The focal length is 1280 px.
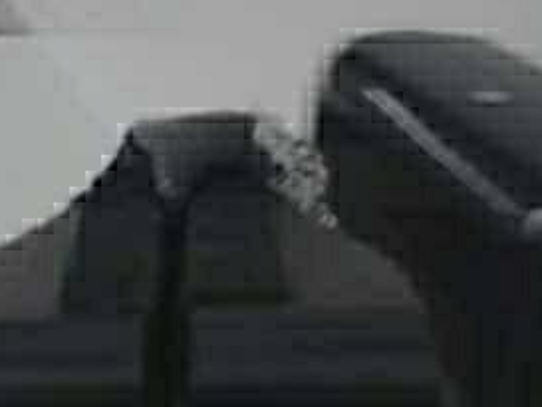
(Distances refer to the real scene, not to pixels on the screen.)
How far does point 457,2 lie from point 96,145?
83.2 centimetres

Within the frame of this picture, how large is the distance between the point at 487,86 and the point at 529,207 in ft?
0.522

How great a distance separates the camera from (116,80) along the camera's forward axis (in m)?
1.679

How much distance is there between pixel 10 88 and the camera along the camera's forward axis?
1.809m

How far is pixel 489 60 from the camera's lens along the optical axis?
0.837 meters

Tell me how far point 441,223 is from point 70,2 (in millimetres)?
1259

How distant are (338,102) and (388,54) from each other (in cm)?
5.5

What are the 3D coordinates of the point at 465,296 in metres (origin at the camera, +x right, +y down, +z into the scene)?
(0.097, 0.047, 0.650)

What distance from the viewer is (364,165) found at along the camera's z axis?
0.744m

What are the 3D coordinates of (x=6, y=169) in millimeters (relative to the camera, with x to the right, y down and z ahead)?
(-327, -41, 1572)

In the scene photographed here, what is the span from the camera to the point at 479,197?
0.664 metres

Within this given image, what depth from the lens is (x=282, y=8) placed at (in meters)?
1.208

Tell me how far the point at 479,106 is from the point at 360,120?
0.070 m

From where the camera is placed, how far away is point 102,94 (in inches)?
68.07

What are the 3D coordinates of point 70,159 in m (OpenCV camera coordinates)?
(-0.257, -0.056, 1.629)

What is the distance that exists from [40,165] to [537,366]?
105.2 cm

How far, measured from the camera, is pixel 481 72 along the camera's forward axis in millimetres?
810

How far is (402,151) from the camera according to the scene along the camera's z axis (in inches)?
28.35
